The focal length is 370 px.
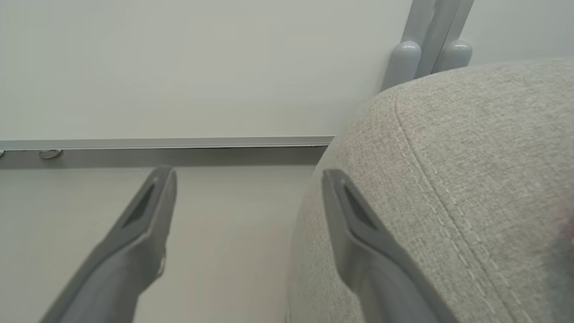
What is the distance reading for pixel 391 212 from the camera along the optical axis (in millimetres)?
184

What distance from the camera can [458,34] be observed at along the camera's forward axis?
49.4cm

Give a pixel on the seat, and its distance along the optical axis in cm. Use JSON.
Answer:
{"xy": [468, 142], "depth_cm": 18.5}

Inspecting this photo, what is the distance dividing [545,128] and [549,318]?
0.293 feet

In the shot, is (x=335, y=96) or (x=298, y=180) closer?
(x=335, y=96)

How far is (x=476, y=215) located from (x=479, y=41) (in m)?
0.43

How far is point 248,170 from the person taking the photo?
0.62 metres

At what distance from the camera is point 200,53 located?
46.3cm

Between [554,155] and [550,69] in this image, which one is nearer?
[554,155]

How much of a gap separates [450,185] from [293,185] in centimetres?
43.9

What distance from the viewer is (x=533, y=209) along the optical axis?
0.496 feet

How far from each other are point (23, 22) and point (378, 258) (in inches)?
19.79

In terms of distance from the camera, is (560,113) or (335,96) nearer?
(560,113)

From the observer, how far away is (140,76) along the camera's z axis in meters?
0.47

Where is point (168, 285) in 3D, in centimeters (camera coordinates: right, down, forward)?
(-15.0, 15.9, 45.7)

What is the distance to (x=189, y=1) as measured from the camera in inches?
16.42

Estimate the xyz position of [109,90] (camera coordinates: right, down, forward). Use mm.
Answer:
(-244, -98, 479)

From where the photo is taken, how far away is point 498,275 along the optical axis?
14.1 cm
